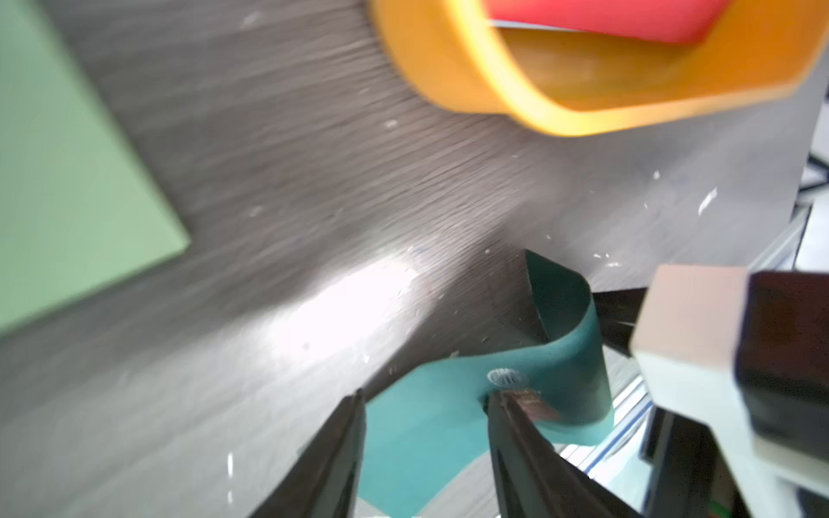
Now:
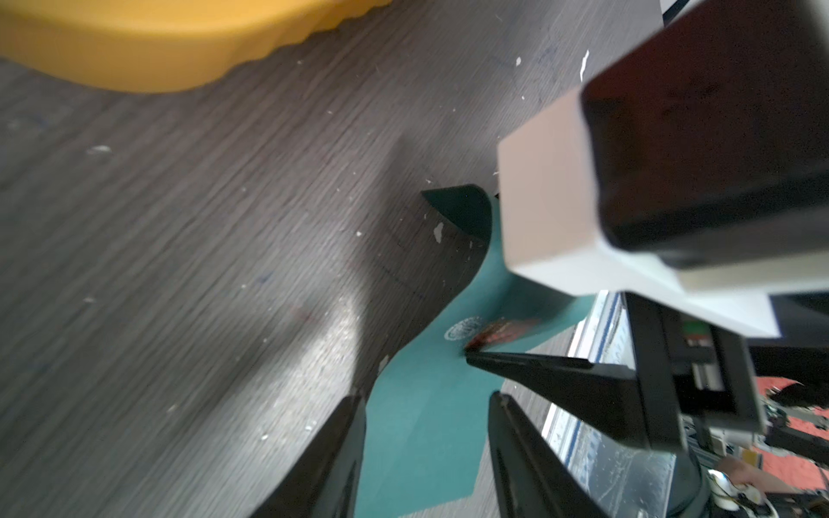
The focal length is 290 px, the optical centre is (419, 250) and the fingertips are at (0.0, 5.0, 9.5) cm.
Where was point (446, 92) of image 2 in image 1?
[592, 175]
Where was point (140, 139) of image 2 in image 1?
[411, 126]
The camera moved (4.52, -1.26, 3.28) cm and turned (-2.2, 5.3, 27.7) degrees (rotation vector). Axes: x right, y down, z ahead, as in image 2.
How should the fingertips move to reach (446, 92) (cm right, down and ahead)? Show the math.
In image 1: (592, 175)
Lens distortion: small
Without the rotation = (592, 175) rotated by (2.2, -5.3, -27.7) degrees = (506, 103)
Parallax in x = 506 - 446 = 60 px
Pixels from centre = 506 - 419 = 87 px
Depth = (focal length * move right - pixels from centre * move ahead) / parallax = (290 * 4.52 - 87 * 3.28) / 60 = (1310.8 - 285.36) / 60 = 1025.44 / 60 = 17.1 cm
Right of the camera ~ 1.5 cm
Down from the camera ~ -8.8 cm
From the fingertips = (right, down, depth) - fingertips = (1.5, -8.8, 17.1) - (0.0, 5.0, 9.5) = (1.5, -13.8, 7.6) cm
Between the fingers? no
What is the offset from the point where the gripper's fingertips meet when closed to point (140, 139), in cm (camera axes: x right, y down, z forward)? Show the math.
In image 1: (411, 126)
Lens distortion: small
Without the rotation = (411, 126) rotated by (2.2, -5.3, -27.7) degrees = (323, 136)
Parallax in x = 323 - 140 = 183 px
Pixels from centre = 323 - 419 = -96 px
Depth = (focal length * move right - pixels from centre * move ahead) / parallax = (290 * 4.52 - (-96) * 3.28) / 183 = (1310.8 - (-314.88)) / 183 = 1625.68 / 183 = 8.9 cm
Right of the camera ~ -8.6 cm
Down from the camera ~ -3.2 cm
From the fingertips = (right, down, depth) - fingertips = (-8.6, -3.2, 8.9) - (0.0, 5.0, 9.5) = (-8.6, -8.2, -0.6) cm
Between the fingers? no
